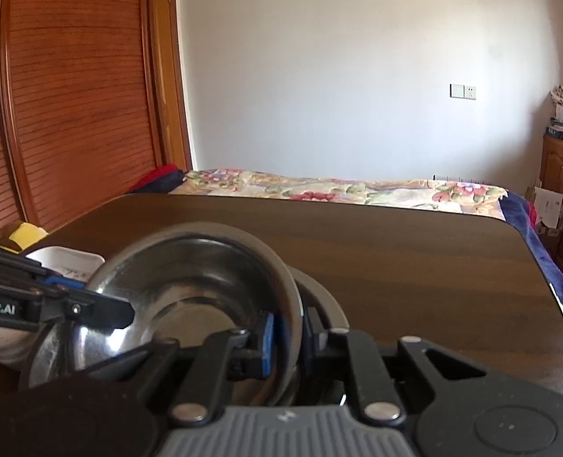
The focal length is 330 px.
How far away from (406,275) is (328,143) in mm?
1876

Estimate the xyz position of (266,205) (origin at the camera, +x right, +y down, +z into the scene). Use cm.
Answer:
(-2.1, -3.1, 45.0)

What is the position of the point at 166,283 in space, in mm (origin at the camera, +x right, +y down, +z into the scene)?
(-62, 29, 167)

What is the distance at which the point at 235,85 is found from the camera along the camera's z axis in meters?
2.093

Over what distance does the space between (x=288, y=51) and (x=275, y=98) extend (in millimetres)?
337

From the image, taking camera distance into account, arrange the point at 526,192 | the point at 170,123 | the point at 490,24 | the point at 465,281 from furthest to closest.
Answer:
1. the point at 170,123
2. the point at 526,192
3. the point at 490,24
4. the point at 465,281

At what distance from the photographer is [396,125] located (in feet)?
6.051

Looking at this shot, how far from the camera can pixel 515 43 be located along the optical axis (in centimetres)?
134.8

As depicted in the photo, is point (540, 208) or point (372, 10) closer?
point (540, 208)

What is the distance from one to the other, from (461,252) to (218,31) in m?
2.266

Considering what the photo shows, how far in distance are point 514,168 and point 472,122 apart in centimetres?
39.8

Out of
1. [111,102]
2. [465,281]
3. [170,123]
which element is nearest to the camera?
[465,281]

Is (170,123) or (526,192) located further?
(170,123)

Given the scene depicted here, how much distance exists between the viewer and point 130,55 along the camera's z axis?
3.623 feet

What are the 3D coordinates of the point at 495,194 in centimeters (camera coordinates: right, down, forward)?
(82.4, -13.9, 106.8)

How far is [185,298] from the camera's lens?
167 mm

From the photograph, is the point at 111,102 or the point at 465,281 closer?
the point at 465,281

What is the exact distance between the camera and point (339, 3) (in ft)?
5.401

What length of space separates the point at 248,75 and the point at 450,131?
1347 millimetres

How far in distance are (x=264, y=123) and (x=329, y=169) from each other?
1.780ft

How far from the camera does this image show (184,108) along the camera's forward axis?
223.0 centimetres

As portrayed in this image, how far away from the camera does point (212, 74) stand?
2113 millimetres

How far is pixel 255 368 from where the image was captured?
8.6 centimetres
